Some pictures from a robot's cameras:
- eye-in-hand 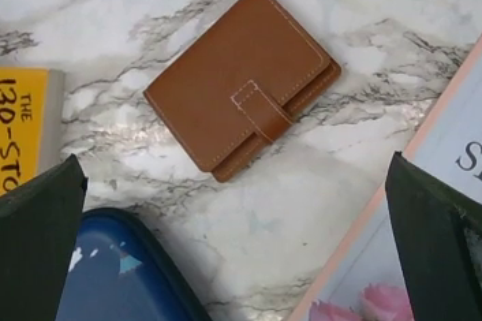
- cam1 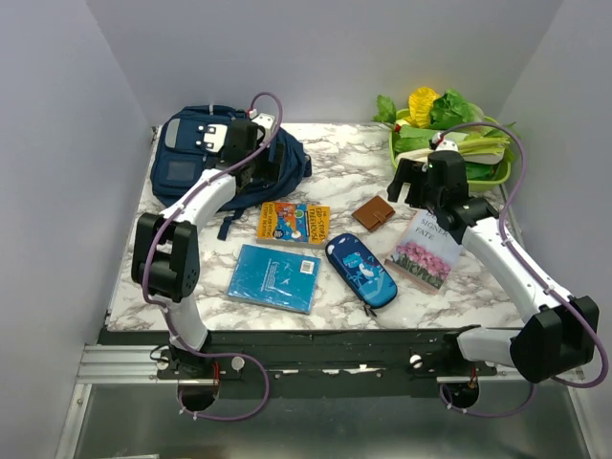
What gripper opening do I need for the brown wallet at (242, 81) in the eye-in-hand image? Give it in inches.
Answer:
4.0in
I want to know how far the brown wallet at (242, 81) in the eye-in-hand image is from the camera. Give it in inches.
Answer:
About 12.9in from the camera.
